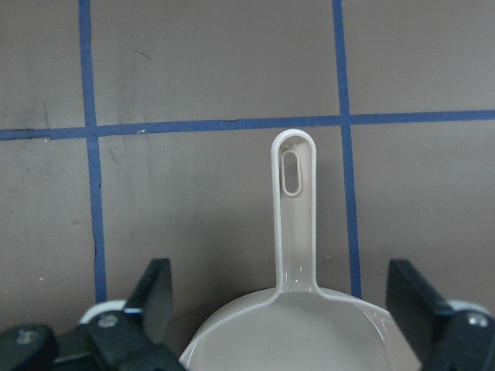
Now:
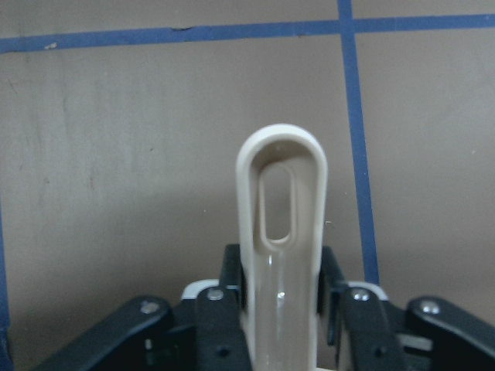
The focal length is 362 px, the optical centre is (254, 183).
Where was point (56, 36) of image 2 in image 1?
[144, 124]
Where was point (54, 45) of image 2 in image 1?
[143, 130]
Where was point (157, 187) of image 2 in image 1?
[212, 230]
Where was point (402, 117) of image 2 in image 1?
[382, 184]
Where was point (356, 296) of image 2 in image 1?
on the gripper
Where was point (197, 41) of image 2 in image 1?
[241, 129]
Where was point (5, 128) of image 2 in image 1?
[109, 188]
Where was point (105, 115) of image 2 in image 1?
[177, 180]
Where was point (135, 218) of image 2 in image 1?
[197, 251]
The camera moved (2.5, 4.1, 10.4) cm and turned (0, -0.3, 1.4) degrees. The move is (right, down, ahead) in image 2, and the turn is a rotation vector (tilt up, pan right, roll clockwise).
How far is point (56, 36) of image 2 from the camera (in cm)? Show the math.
Match in image 1: (144, 124)
Lens distortion: small
Without the rotation = (144, 124) rotated by (0, 0.3, -1.4) degrees = (145, 127)
Disparity in y = 127 − 36 = 91 px
Pixels from centre = 127 − 183 = -56 px
Depth = (focal length × move down − pixels from centre × move ahead) / disparity = (362 × 4.1 − (-56) × 10.4) / 91 = (1484.2 − (-582.4)) / 91 = 2066.6 / 91 = 22.7 cm
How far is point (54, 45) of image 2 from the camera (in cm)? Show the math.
Match in image 1: (143, 130)
Lens distortion: small
Without the rotation = (143, 130) rotated by (0, 0.3, -1.4) degrees = (144, 133)
Disparity in x = 144 − 54 = 90 px
Pixels from centre = 144 − 254 = -110 px
Depth = (focal length × move right − pixels from centre × move ahead) / disparity = (362 × 2.5 − (-110) × 10.4) / 90 = (905 − (-1144)) / 90 = 2049 / 90 = 22.8 cm
